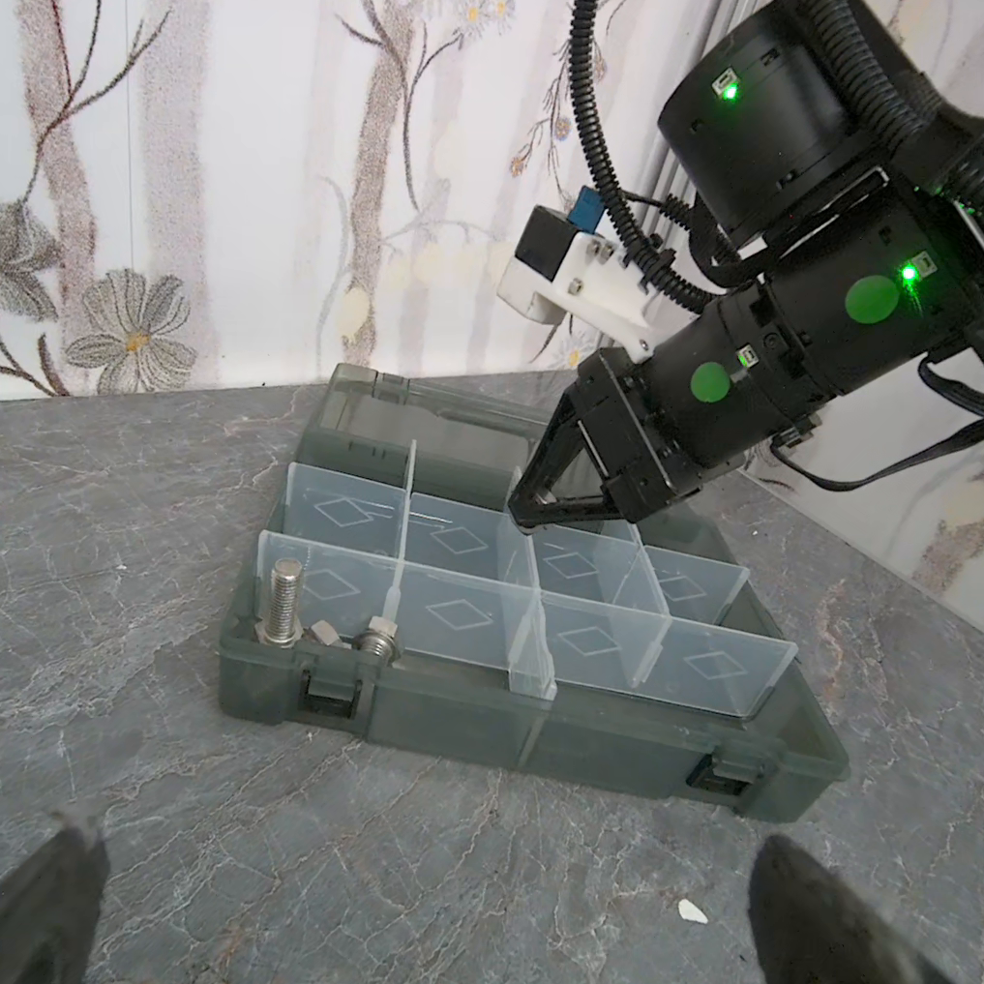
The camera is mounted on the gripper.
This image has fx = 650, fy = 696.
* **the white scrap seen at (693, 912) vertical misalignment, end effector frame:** Down by 7.3 in.
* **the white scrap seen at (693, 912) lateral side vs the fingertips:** Right.
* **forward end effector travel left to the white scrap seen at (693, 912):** 4.2 in.
